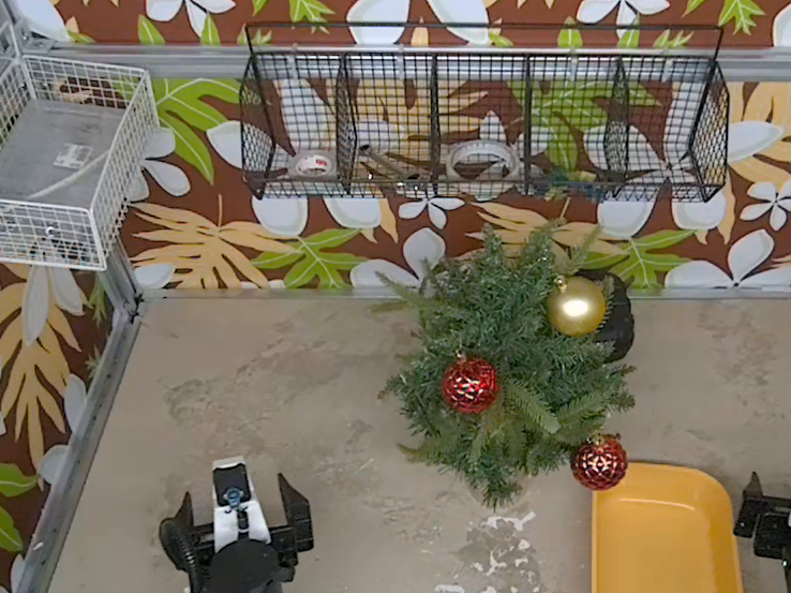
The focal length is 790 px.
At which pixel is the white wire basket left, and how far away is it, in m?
(38, 160), 0.870 m
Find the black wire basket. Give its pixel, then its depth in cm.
(640, 110), 99.1 cm
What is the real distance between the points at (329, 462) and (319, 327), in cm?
24.2
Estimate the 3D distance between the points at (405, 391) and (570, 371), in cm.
17.0
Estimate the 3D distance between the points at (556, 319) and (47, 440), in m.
0.72
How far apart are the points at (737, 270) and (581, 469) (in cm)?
63.2
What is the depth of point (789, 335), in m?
1.20
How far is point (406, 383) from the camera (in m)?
0.81
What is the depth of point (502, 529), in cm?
97.4
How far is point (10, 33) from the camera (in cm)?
89.1
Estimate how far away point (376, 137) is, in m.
1.01
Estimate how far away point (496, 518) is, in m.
0.99
